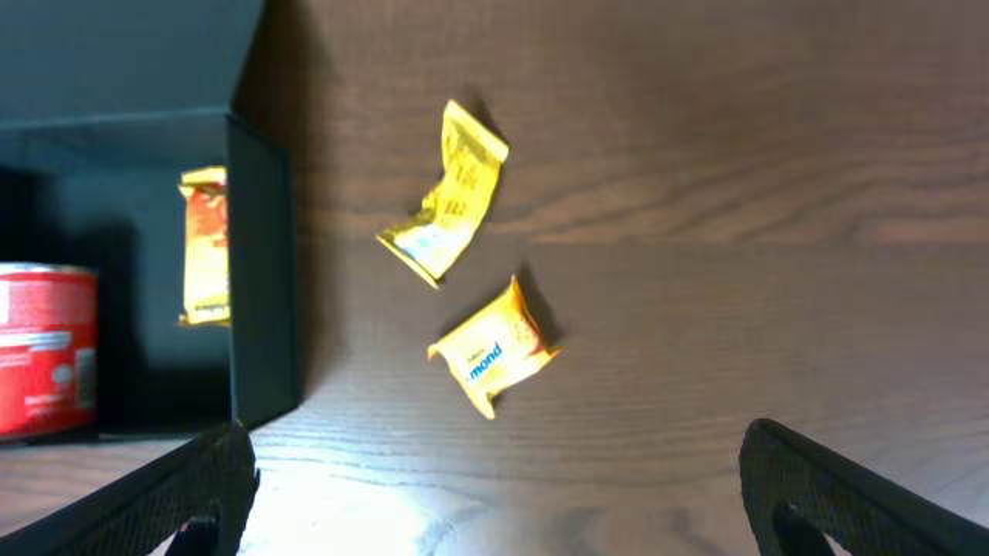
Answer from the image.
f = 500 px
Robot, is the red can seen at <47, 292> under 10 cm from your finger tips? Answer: no
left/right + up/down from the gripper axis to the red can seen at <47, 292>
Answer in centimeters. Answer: Move the gripper 26.7 cm left and 6.2 cm down.
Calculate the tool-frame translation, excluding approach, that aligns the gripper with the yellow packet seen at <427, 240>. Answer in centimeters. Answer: It's 4.1 cm left and 4.0 cm down.
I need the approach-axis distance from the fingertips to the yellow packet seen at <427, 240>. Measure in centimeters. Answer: Looks like 22.4 cm.
